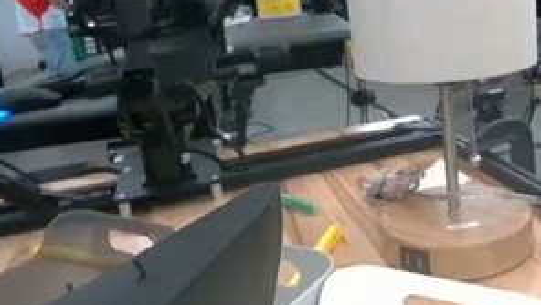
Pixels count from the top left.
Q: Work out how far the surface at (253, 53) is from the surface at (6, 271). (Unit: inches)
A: ~13.1 inches
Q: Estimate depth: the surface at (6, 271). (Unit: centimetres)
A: ~66.1 centimetres
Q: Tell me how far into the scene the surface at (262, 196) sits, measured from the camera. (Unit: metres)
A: ~0.100 metres
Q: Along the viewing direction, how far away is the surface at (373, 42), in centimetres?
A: ~43.8 centimetres
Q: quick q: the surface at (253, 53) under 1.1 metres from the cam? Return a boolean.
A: True
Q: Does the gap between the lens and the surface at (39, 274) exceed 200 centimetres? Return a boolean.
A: False
